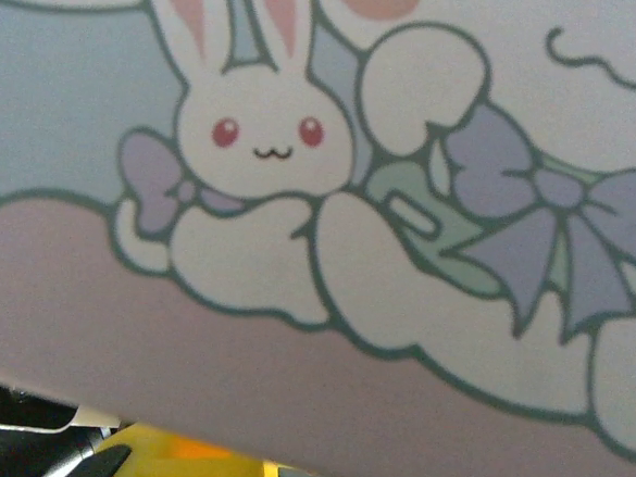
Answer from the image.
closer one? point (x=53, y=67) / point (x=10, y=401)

Point (x=53, y=67)

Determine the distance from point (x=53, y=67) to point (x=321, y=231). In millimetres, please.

Approx. 41 mm

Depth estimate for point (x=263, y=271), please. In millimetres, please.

Approx. 56 mm

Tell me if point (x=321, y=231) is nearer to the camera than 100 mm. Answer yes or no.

Yes

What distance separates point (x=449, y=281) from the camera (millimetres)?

Approx. 56 mm

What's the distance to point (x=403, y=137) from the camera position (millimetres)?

Approx. 60 mm

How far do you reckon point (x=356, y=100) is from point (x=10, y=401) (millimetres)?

Approx. 229 mm

